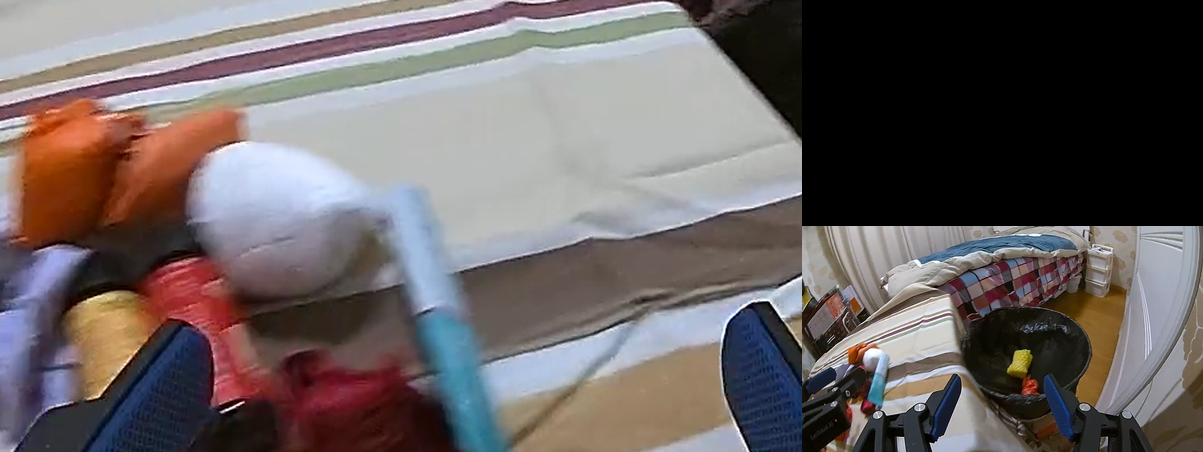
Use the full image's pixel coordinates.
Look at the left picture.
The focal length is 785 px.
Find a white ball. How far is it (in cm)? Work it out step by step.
Pixel: (284, 221)
Opposite edges: (277, 301), (291, 147)
Apparent size = √((291 − 277)² + (301 − 147)²) = 155 px
Real size ≈ 4.2 cm
Distance from the camera = focal length × real size ÷ apparent size = 785 × 4.2 ÷ 155 = 21.3 cm
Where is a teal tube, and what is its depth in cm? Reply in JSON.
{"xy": [455, 349], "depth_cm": 17.5}
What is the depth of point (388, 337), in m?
0.200
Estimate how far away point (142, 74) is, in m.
0.300
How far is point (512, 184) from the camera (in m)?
0.237
